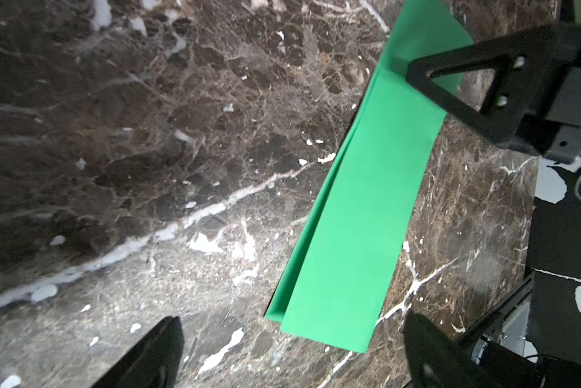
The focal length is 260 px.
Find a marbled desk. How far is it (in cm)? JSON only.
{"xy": [124, 154], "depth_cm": 11.9}
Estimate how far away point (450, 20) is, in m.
0.260
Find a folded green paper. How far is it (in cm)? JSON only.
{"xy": [362, 214], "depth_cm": 21.8}
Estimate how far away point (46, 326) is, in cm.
11.0
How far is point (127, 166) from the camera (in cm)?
12.0
